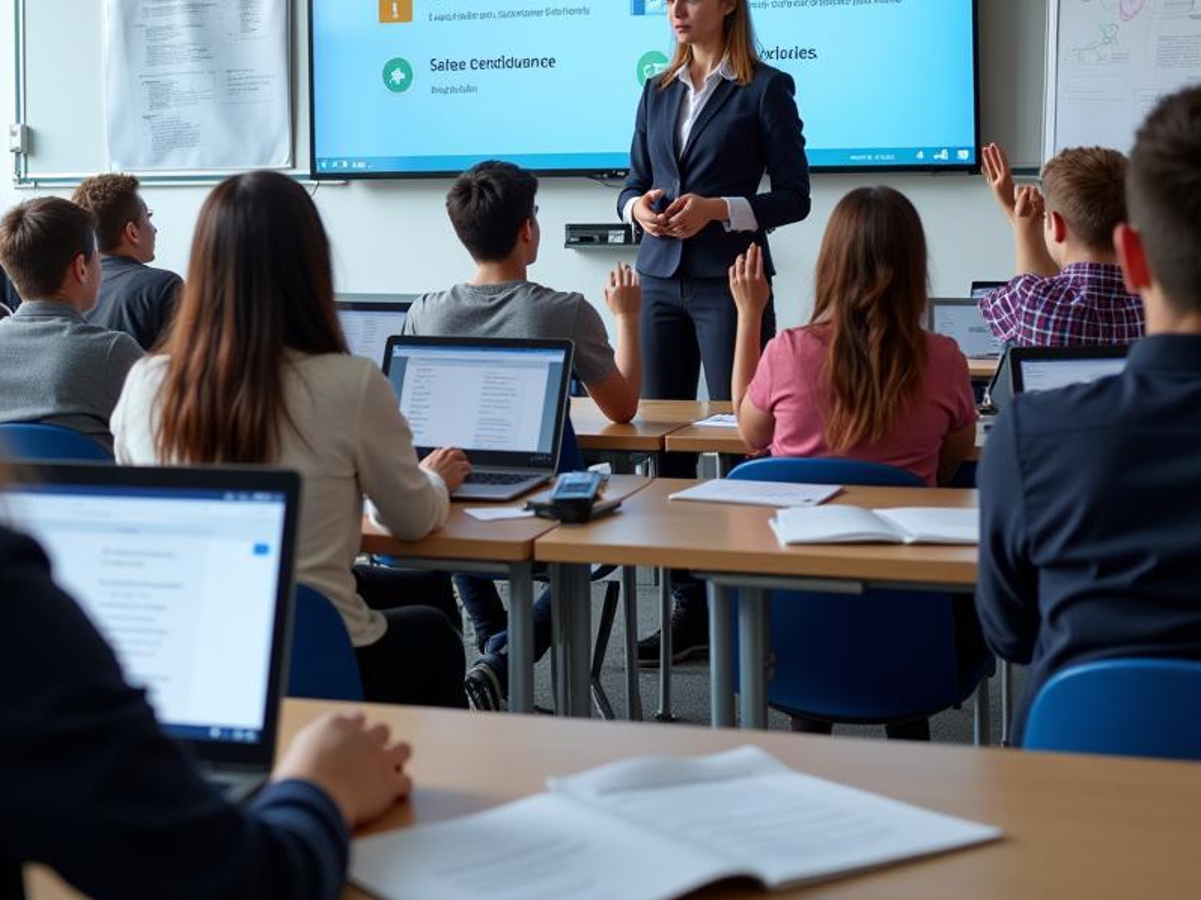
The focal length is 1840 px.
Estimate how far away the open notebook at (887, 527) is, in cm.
273.7
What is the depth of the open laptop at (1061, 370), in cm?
331.1
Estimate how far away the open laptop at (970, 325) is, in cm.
539.1
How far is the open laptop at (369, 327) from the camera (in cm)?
463.7
